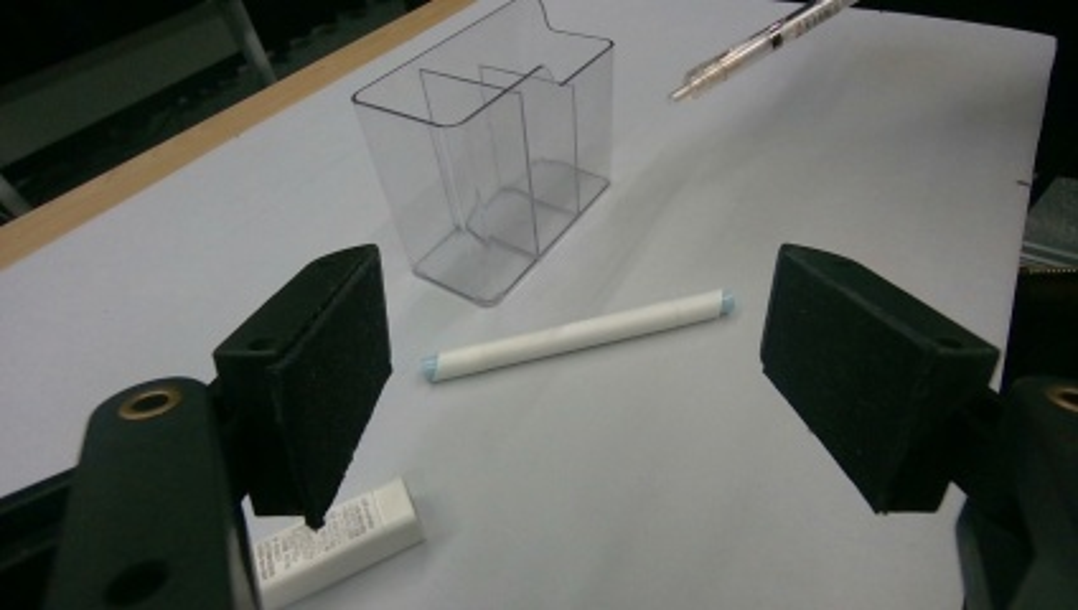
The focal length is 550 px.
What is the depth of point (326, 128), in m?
0.429
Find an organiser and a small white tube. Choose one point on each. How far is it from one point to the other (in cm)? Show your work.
Organiser: pixel (484, 120), depth ~ 21.9 cm
Small white tube: pixel (616, 326), depth ~ 25.3 cm
Difference across the image ~ 10.1 cm
Depth difference = 25.3 - 21.9 = 3.4 cm
Straight-line distance = sqrt(difference across the image**2 + depth difference**2) = sqrt(10.1**2 + 3.4**2) = 10.7 cm
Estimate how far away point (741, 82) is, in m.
0.418
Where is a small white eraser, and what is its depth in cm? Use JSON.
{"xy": [303, 557], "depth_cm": 18.3}
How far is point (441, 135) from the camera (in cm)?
21.2
